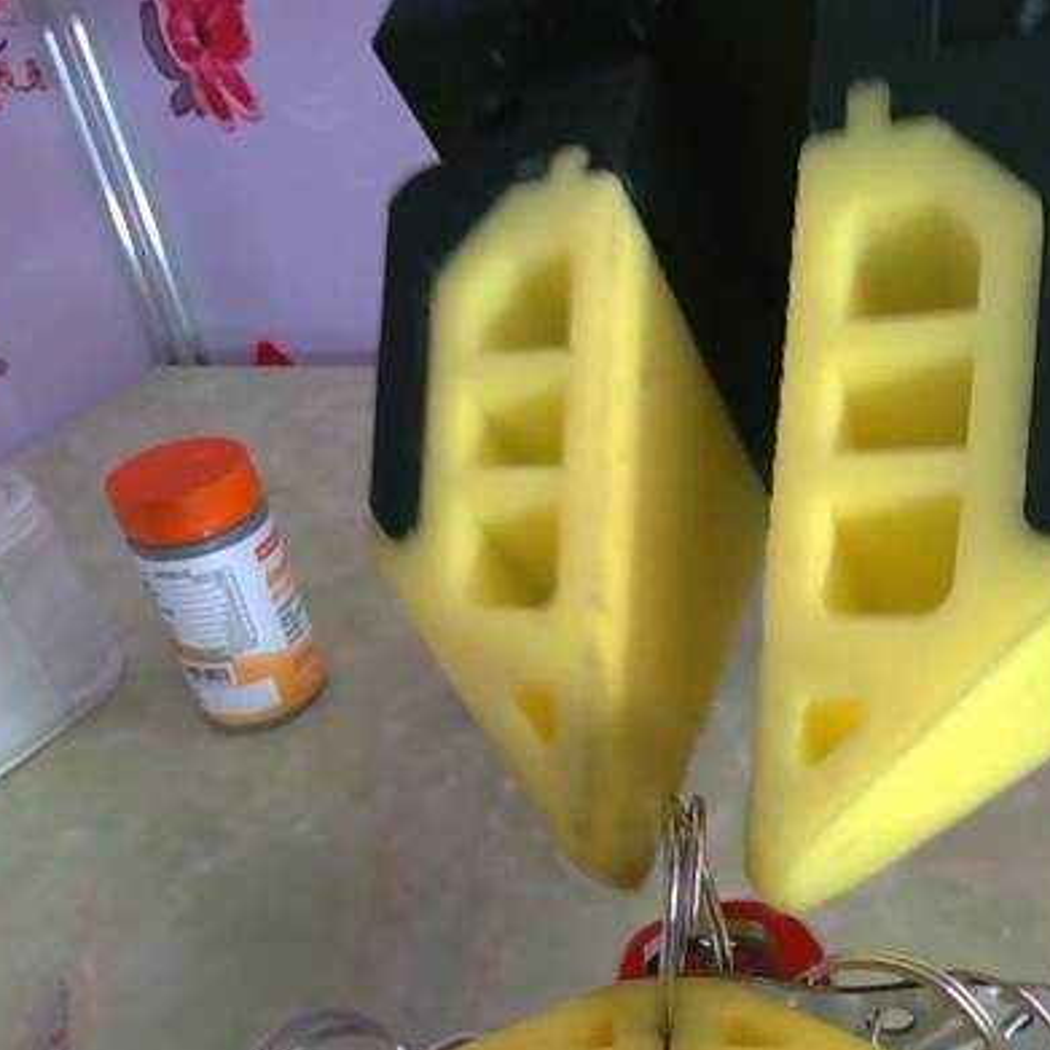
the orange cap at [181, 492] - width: 5 centimeters
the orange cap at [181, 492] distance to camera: 37 centimeters
